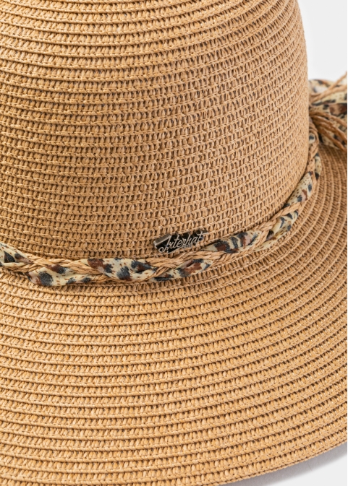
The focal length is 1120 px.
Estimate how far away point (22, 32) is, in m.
0.493
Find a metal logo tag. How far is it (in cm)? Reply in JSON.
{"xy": [179, 241], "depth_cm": 51.3}
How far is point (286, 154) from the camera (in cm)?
53.6
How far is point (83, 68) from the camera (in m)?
0.482
